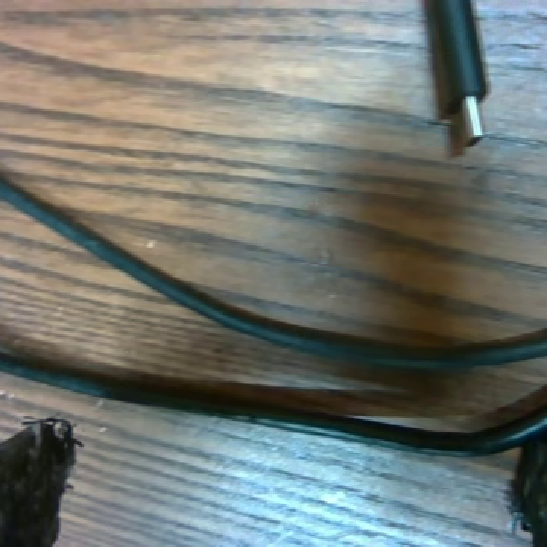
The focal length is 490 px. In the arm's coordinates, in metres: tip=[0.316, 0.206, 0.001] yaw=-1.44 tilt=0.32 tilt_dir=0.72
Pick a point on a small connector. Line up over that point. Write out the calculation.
Small connector: at (459, 55)
Going straight down, the gripper lands at: (310, 424)
Gap right in the image ≈ 0.027 m
Gap up in the image ≈ 0.074 m
Image right, in the arm's axes = (cos(yaw), sin(yaw)) = (cos(-1.44), sin(-1.44)) = (0.130, -0.991)
Image up, in the arm's axes = (-sin(yaw), cos(yaw)) = (0.991, 0.130)
Move = gap right × image right + gap up × image up = 0.027 × (0.130, -0.991) + 0.074 × (0.991, 0.130) = (0.077, -0.017) m
New position = tip + move = (0.316, 0.206) + (0.077, -0.017) = (0.393, 0.189) m
Distance to move = √(0.077² + (-0.017)²) = 0.079 m
Lined up to begin with (within 0.02 m)? 0.079 ≥ 0.02, so no
